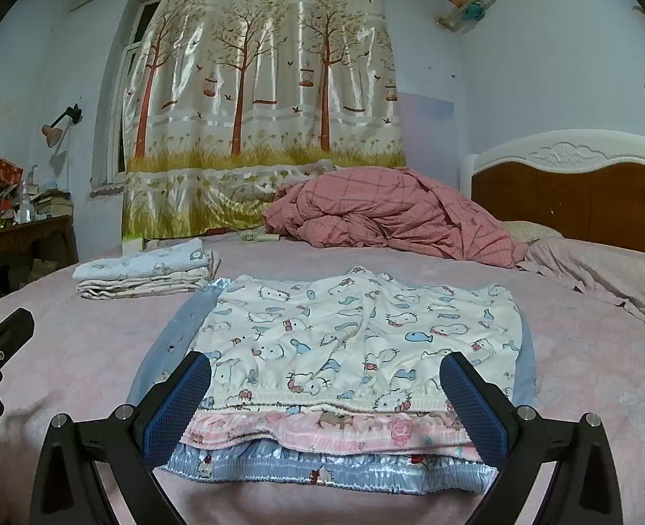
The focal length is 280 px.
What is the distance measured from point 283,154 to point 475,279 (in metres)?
1.01

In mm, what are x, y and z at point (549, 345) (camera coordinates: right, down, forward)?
(296, 104, 256)

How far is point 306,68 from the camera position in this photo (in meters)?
1.08

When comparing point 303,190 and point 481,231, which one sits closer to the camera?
point 481,231

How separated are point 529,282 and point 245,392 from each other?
0.64 m

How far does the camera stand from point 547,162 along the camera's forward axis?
2.702 feet

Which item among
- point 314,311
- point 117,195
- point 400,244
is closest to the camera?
point 314,311

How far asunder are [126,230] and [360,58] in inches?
58.72

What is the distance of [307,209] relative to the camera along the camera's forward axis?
0.99m

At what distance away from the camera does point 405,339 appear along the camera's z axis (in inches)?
11.90

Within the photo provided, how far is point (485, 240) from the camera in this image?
713 mm

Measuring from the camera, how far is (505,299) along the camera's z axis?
385 mm

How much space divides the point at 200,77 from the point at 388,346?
142.4 cm

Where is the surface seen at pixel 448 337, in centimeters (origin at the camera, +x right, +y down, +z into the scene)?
(15.2, 8.8, 29.7)

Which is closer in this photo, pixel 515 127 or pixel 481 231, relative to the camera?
pixel 481 231

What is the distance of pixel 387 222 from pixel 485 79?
1193 mm

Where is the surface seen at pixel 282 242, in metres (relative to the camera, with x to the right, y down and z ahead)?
(-0.155, -0.078, 1.046)

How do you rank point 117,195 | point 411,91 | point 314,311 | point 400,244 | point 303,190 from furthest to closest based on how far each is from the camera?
point 411,91, point 117,195, point 303,190, point 400,244, point 314,311

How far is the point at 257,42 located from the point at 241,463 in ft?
5.41

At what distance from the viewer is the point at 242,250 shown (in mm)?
901

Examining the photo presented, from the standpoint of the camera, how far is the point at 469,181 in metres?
1.37

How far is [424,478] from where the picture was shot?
0.12m

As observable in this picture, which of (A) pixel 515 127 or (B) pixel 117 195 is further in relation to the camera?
(B) pixel 117 195
